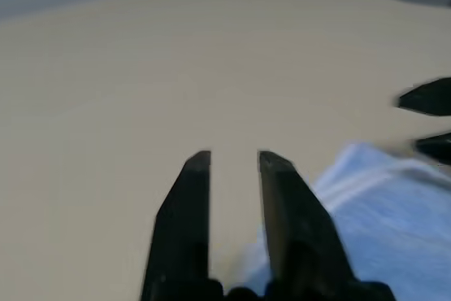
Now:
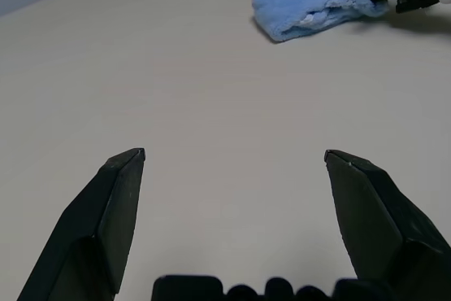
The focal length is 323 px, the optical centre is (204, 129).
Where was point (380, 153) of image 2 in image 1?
out of view
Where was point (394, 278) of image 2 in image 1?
on the gripper
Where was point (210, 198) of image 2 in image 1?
out of view
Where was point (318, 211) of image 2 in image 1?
out of view
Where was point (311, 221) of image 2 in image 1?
out of view
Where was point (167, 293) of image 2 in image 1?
on the gripper
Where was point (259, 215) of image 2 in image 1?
out of view
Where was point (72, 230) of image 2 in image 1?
on the gripper
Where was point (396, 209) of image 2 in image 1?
on the gripper
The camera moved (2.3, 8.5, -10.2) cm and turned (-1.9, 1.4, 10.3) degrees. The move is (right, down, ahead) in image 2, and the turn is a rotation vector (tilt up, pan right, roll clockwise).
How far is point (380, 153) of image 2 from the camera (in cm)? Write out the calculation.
In image 1: out of view, so can't triangulate
Depth ≈ 25.2 cm
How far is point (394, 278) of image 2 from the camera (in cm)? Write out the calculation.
In image 1: it moves with the camera, so can't triangulate
Depth ≈ 7.8 cm
